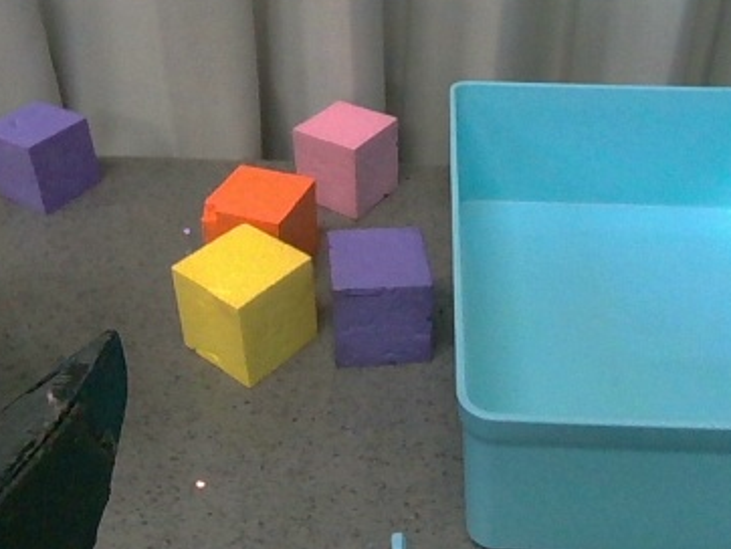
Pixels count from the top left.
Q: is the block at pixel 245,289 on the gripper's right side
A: No.
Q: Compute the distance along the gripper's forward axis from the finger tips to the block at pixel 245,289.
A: ~279 mm.
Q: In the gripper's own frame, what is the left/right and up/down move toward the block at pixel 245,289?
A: Left: 81 mm, down: 211 mm.
